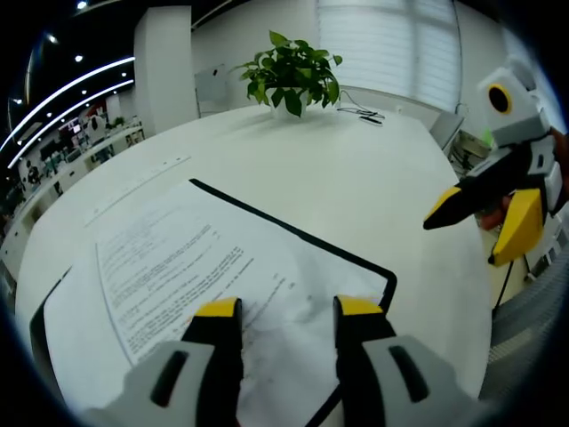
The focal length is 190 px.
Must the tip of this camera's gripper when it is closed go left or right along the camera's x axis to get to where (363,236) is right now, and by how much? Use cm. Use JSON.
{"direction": "right", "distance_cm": 7.6}

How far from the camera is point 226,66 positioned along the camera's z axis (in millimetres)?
2200

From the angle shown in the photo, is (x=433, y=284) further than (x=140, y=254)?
No

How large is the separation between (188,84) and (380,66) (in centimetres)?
255.5

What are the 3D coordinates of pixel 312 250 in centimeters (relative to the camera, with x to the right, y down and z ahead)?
(2.2, 3.2, 15.7)

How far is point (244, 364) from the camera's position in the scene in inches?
3.34

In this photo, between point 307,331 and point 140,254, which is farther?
point 140,254

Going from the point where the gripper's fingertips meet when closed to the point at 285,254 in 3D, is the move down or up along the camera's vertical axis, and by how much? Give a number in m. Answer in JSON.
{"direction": "up", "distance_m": 0.024}

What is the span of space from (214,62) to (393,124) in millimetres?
3106

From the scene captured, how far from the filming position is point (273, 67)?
525mm

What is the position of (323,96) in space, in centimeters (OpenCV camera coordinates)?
(15.2, -48.4, 66.0)

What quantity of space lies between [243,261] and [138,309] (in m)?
0.107

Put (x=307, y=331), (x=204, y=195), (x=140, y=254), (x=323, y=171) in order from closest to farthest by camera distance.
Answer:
(x=307, y=331) < (x=140, y=254) < (x=204, y=195) < (x=323, y=171)

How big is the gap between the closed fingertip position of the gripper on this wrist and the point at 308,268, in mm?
34

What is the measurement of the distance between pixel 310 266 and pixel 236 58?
124.67 inches

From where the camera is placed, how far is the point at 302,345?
0.095m

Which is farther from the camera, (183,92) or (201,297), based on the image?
(183,92)

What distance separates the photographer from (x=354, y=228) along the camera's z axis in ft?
0.628

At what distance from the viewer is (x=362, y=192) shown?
24.5 cm

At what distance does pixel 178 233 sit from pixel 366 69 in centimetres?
231.4

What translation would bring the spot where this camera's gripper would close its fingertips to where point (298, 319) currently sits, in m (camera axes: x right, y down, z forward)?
(0.004, 0.012, -0.006)

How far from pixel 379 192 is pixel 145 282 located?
30.2 cm

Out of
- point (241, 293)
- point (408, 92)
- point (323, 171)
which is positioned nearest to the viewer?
point (241, 293)

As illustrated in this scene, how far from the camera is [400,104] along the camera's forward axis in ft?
5.048

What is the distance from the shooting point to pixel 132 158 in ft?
1.508

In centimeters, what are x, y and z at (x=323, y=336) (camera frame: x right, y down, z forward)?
(2.3, 7.8, 9.9)

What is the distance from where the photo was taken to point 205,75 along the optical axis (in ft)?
7.718
